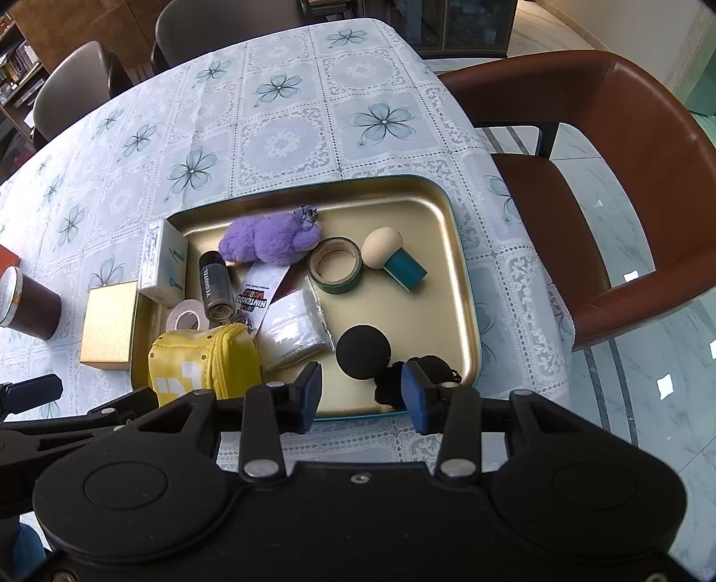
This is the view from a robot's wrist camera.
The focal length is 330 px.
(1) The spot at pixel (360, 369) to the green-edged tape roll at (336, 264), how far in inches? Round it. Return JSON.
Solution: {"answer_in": 4}
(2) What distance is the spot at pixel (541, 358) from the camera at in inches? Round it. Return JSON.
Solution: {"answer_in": 10}
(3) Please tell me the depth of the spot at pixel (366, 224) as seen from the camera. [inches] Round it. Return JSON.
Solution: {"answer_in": 12}
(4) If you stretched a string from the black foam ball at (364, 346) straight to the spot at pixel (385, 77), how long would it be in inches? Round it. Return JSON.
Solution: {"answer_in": 15}
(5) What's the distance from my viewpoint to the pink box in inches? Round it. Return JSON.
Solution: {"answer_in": null}
